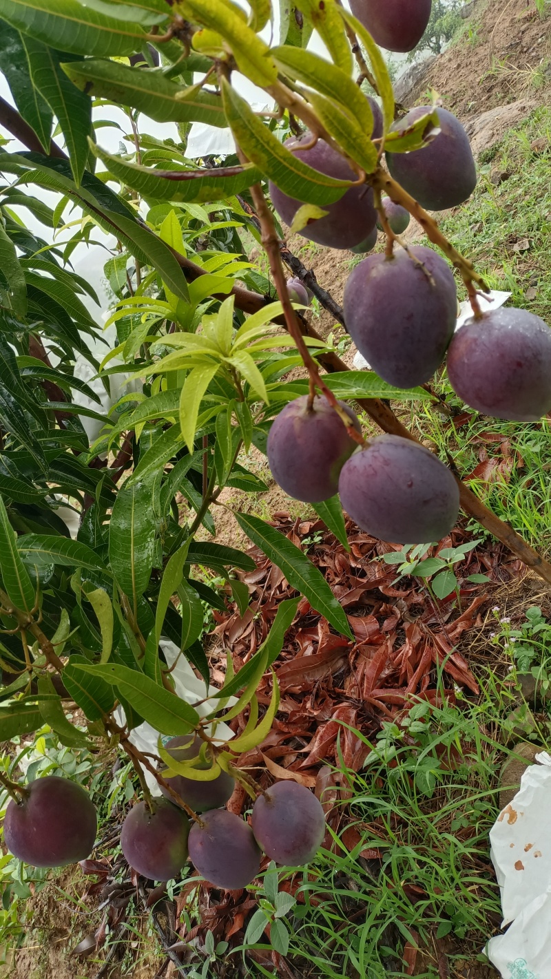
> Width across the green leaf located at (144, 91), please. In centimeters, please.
Around 3.2 centimeters
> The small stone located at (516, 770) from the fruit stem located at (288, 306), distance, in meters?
Around 1.352 meters
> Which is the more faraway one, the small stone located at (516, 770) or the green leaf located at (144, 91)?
The small stone
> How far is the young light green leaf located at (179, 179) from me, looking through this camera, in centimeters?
Around 61.8 centimeters
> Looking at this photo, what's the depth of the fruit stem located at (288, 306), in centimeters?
Around 56.1 centimeters
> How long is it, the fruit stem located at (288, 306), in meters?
Around 0.224 meters
